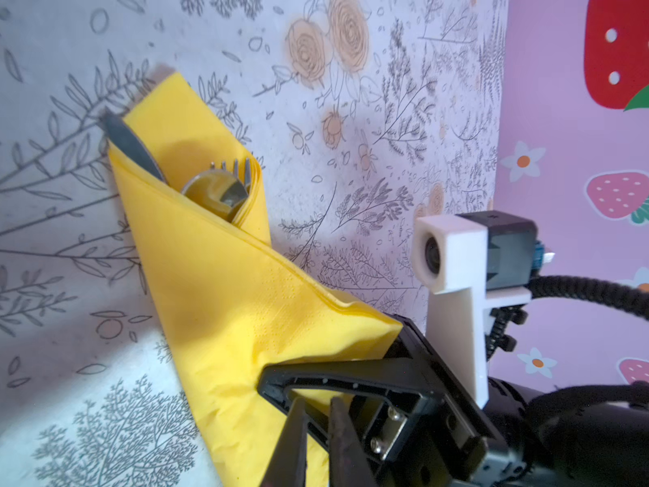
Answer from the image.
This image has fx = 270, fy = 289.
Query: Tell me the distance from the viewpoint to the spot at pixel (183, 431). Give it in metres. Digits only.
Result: 0.121
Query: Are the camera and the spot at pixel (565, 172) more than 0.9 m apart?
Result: No
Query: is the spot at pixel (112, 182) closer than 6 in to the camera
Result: Yes
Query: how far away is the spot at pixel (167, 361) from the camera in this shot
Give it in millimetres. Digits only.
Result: 113
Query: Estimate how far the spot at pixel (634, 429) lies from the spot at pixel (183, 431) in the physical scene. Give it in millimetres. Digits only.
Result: 212
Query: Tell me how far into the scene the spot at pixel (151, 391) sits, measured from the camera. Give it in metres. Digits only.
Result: 0.110
